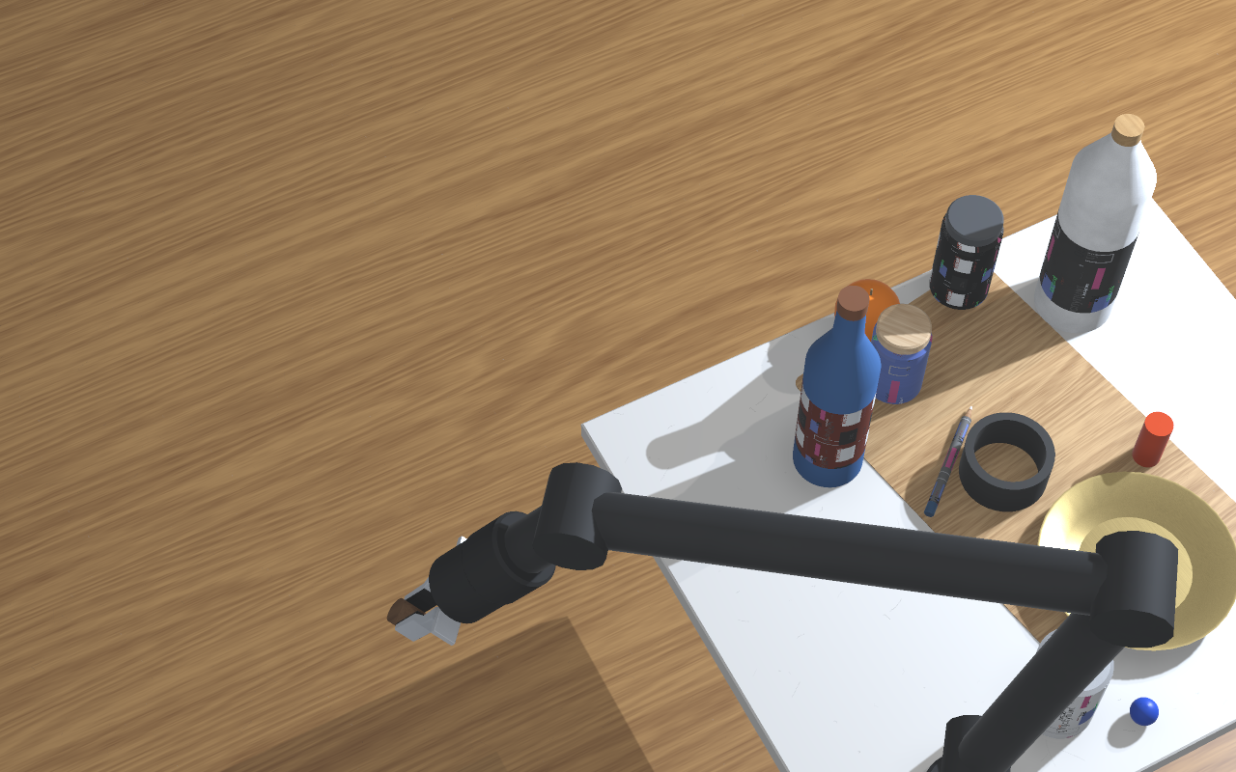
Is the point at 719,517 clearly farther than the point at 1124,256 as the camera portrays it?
No

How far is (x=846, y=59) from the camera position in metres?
3.52

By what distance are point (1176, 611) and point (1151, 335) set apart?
34.7 cm

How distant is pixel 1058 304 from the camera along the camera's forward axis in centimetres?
229.3

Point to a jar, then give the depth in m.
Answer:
(902, 351), 2.183 m

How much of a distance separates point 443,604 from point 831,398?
47.2 cm

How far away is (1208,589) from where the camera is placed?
2139mm

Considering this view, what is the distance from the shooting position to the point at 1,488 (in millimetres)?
3073

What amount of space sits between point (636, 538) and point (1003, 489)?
0.59m

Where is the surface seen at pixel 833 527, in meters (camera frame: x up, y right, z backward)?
(-0.114, 0.174, -1.670)

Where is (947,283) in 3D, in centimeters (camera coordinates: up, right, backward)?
(11.4, 36.6, -230.1)

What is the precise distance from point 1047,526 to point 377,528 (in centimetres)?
118.4

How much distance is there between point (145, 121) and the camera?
344.8 cm

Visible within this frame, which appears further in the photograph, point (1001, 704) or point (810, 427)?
point (810, 427)

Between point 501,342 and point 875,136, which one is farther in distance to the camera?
point 875,136

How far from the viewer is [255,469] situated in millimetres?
3089

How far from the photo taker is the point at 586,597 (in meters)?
2.97

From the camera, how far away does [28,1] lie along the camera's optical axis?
11.783 feet
